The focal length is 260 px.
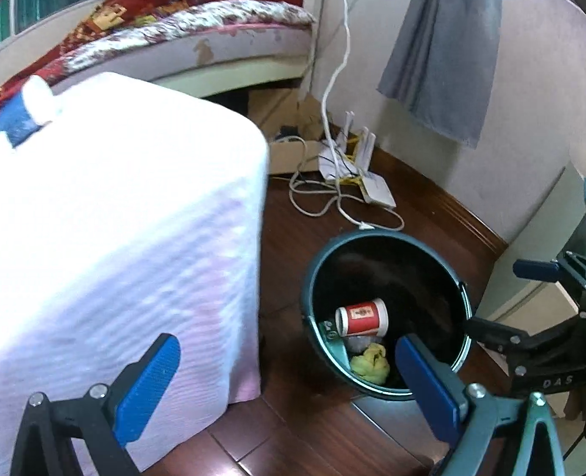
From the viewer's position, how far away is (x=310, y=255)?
63.8 cm

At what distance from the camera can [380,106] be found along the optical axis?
0.79 metres

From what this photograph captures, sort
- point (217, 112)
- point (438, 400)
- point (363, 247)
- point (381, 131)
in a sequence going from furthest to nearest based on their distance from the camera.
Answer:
1. point (381, 131)
2. point (363, 247)
3. point (217, 112)
4. point (438, 400)

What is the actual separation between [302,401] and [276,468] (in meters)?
0.14

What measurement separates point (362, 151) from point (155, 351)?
2.746 ft

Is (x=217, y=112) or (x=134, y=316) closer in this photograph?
(x=134, y=316)

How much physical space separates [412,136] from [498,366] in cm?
75.5

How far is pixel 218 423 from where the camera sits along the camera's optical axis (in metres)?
0.37

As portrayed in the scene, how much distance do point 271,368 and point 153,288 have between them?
0.40 metres

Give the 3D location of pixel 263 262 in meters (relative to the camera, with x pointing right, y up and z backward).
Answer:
(-0.070, -0.059, -0.611)

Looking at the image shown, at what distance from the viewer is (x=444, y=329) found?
0.33 meters

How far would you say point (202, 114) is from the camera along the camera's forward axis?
5.85 inches

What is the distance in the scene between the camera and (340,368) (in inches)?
9.36

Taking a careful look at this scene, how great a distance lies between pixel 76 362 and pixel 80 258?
6.8cm

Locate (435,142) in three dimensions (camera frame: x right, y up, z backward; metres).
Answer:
(0.461, 0.322, -0.712)

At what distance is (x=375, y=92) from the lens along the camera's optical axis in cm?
77.3

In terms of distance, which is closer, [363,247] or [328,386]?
[363,247]

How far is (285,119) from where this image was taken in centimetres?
94.3

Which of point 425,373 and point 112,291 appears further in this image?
point 112,291

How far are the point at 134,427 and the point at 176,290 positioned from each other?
0.09 m

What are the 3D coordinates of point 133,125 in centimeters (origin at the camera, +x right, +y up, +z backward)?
(-11.1, 8.2, -14.5)

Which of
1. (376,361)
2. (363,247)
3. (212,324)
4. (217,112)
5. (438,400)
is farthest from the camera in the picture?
(376,361)

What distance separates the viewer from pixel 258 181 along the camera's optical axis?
0.466ft
